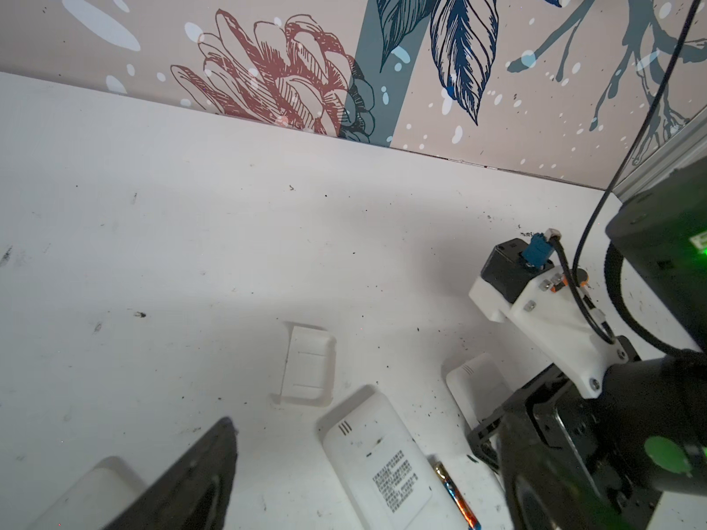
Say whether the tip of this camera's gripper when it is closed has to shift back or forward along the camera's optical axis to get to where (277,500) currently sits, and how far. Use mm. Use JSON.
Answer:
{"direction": "forward", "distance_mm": 89}

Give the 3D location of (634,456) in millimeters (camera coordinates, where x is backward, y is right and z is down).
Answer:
(-140, 136, 87)

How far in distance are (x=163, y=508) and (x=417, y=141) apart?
512mm

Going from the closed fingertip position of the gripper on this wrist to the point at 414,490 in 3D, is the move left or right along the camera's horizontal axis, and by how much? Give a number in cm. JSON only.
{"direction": "right", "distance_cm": 3.6}

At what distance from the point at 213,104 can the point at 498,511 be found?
0.51 m

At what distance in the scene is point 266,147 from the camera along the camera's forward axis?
36.6 cm

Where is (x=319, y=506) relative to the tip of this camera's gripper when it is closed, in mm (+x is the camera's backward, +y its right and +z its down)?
(-93, -24, 91)

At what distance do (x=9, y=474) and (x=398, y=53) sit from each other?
495 millimetres

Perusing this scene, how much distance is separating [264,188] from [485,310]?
248mm

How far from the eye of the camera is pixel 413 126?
0.47 m

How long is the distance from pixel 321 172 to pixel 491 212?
0.25 meters

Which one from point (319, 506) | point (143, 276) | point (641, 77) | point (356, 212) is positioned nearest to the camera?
point (319, 506)

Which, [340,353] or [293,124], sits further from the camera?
[293,124]

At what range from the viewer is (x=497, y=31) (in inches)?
15.41

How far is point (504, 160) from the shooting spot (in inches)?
21.68

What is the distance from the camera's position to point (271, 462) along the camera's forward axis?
0.19 meters

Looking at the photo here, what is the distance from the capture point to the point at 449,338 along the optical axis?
0.938ft

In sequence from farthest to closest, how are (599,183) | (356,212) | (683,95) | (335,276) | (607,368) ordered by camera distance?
(599,183)
(683,95)
(356,212)
(335,276)
(607,368)

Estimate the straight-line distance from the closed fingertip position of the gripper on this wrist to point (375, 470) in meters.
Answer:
0.12

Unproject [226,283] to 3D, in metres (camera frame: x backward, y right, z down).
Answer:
(-0.253, -0.105, 0.014)

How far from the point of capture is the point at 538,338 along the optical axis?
174 mm

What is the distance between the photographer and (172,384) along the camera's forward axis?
0.663 feet

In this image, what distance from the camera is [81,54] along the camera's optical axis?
1.132 ft

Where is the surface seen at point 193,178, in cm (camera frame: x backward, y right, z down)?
(-30.5, -16.1, -8.2)

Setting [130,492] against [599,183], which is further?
[599,183]

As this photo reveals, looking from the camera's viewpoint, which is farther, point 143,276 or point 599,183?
point 599,183

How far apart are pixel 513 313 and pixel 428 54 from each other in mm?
370
